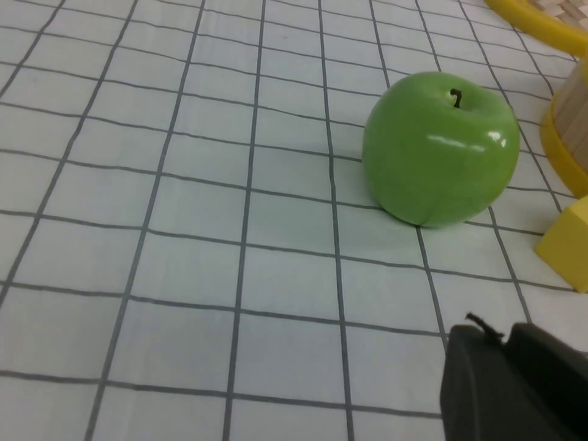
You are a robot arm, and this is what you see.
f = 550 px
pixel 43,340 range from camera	21.1 cm
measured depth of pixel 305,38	43.5 cm
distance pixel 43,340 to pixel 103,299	2.8 cm
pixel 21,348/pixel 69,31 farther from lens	Pixel 69,31
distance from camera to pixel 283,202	29.5 cm
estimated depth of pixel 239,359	22.4 cm
